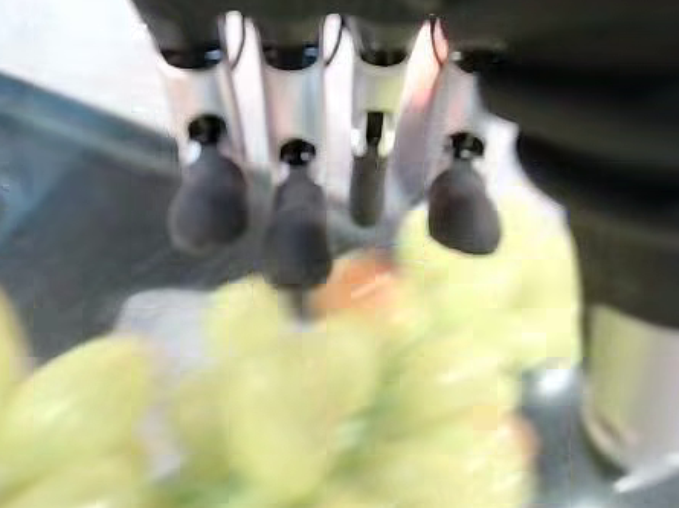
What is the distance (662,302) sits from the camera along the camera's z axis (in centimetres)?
6.2

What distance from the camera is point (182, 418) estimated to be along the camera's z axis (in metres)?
0.096

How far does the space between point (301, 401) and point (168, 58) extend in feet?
0.272

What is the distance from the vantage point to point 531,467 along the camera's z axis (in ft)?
0.608

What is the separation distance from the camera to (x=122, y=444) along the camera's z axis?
88 mm

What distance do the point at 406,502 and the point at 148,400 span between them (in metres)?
0.054

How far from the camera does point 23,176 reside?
0.768 feet

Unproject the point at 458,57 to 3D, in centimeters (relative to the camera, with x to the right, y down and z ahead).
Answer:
(2.5, -4.2, 10.2)

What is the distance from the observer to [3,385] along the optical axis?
0.292 ft

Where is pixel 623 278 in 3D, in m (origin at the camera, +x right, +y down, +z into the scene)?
(0.038, 0.003, 0.063)

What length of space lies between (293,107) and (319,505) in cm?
9.3

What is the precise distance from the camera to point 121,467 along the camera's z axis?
0.085 m

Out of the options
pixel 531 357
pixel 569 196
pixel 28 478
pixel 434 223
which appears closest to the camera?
pixel 569 196

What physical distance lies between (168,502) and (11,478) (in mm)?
27

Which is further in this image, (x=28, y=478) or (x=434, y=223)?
(x=434, y=223)

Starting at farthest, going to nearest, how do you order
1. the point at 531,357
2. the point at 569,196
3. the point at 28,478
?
the point at 531,357 → the point at 28,478 → the point at 569,196

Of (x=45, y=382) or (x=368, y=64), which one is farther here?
(x=368, y=64)

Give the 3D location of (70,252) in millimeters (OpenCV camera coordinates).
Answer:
(-121, -1, 216)

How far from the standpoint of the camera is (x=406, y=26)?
10.0 cm

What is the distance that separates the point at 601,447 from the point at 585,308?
31 millimetres

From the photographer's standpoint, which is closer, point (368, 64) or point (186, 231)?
point (186, 231)

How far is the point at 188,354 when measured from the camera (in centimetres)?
20.0

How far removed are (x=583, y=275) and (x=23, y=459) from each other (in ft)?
0.319
